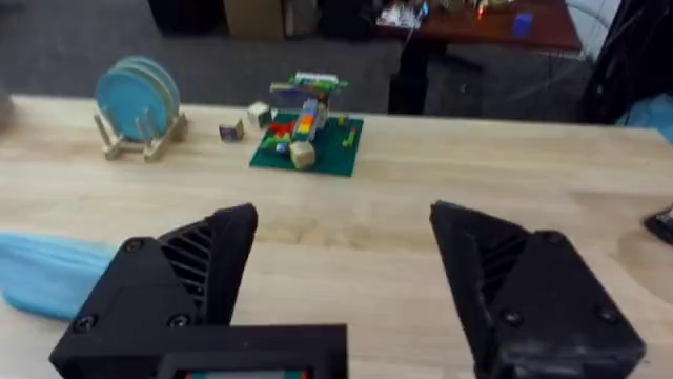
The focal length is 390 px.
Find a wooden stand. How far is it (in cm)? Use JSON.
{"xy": [150, 146], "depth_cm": 60.7}
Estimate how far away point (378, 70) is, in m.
2.787
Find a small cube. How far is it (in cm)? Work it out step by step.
Pixel: (302, 153)
Edges: (302, 141), (302, 168)
Span in pixels = 168 - 141 = 27 px
Real span ~ 4.1 cm
Depth = focal length * real span / span in pixels = 390 * 4.1 / 27 = 59.2 cm
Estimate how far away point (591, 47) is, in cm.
270.0
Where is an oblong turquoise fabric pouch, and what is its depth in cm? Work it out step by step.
Pixel: (53, 266)
Edges: (46, 316), (59, 237)
Span in pixels = sqrt((59 - 46)**2 + (316 - 237)**2) = 80 px
Real span ~ 8.4 cm
Depth = focal length * real span / span in pixels = 390 * 8.4 / 80 = 41.0 cm
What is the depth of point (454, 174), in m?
0.583
